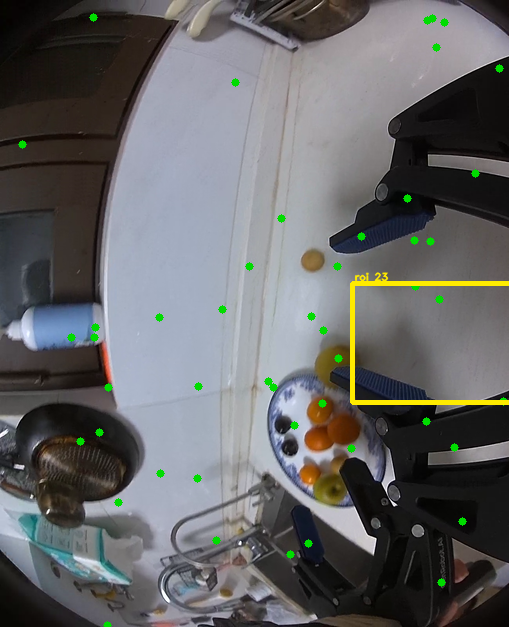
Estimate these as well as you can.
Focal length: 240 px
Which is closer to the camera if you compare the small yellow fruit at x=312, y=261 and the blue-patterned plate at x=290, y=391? The small yellow fruit.
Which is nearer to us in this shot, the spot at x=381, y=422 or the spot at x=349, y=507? The spot at x=381, y=422.
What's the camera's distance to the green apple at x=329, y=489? 245 mm.
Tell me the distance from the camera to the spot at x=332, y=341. 292 mm.
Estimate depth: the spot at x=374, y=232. 86 mm.
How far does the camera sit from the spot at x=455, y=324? 174 mm.
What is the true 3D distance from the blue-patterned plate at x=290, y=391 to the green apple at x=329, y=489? 158 mm.
